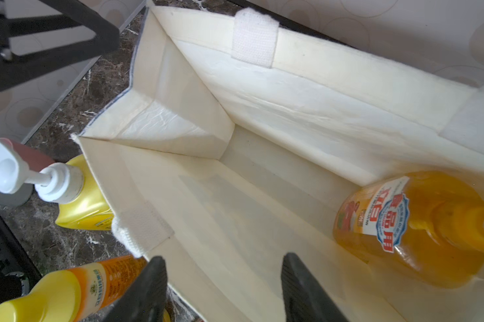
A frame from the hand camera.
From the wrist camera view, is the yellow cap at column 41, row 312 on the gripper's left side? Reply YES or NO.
YES
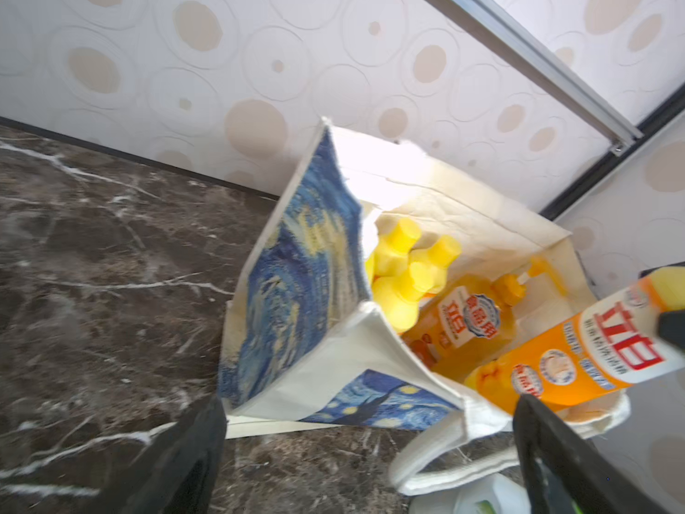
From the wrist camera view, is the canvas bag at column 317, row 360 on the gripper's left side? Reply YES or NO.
YES
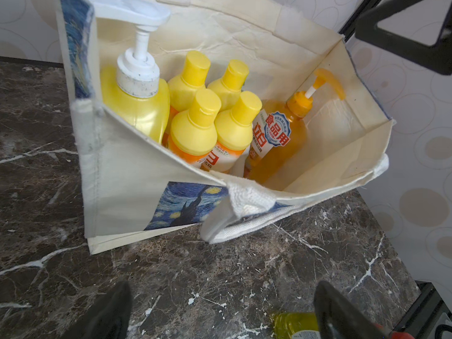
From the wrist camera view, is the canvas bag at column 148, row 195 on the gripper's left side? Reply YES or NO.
YES
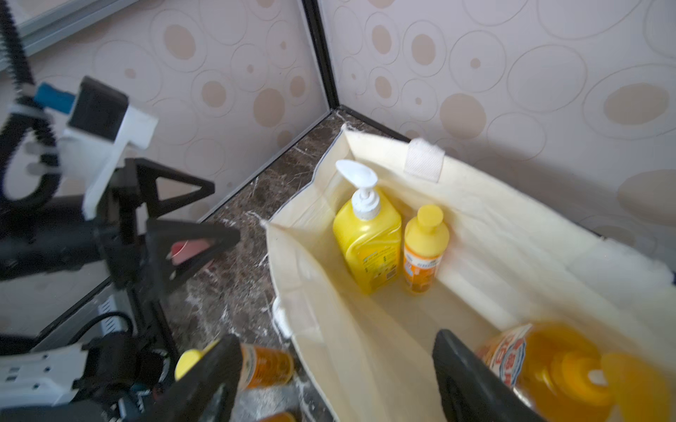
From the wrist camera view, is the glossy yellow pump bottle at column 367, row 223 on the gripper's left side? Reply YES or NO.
NO
